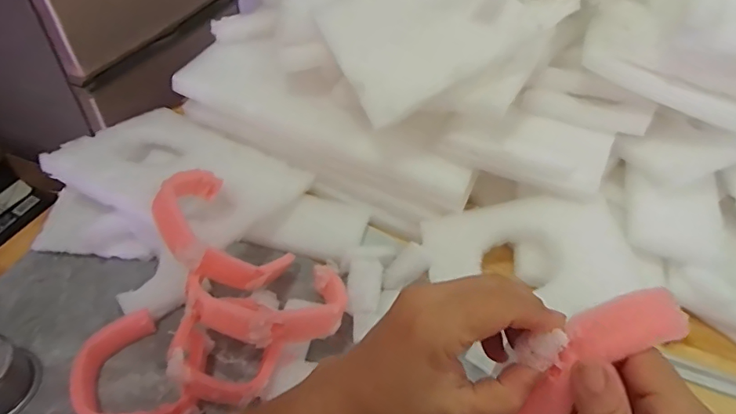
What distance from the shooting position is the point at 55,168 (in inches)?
21.51

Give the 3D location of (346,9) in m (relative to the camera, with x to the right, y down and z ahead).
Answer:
(-0.025, -0.228, 0.583)

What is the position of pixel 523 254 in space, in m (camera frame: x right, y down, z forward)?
(0.166, 0.052, 0.546)

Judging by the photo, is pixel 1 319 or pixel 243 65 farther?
pixel 243 65

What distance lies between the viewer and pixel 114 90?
913 mm

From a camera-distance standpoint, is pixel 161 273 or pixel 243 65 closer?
pixel 161 273

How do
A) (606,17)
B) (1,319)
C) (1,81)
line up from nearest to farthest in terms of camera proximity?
(1,319), (606,17), (1,81)

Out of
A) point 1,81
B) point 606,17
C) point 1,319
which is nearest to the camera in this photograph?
point 1,319

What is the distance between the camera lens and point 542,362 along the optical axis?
0.24 meters

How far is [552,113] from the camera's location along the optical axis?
598 mm

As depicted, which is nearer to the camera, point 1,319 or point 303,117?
point 1,319

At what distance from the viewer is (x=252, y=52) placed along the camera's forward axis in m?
0.62

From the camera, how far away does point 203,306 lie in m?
0.44

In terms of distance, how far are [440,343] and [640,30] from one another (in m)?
0.49

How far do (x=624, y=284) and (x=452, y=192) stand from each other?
0.20 meters

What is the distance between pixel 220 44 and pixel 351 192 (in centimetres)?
25.9

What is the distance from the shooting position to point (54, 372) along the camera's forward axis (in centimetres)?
46.7

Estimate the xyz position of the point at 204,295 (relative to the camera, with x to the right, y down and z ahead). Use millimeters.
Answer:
(-148, 80, 445)

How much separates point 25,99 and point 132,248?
0.84 metres

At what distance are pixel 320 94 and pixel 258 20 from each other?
0.14 metres

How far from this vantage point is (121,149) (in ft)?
1.97

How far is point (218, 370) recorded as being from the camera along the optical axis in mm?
481

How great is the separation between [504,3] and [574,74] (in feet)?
0.50
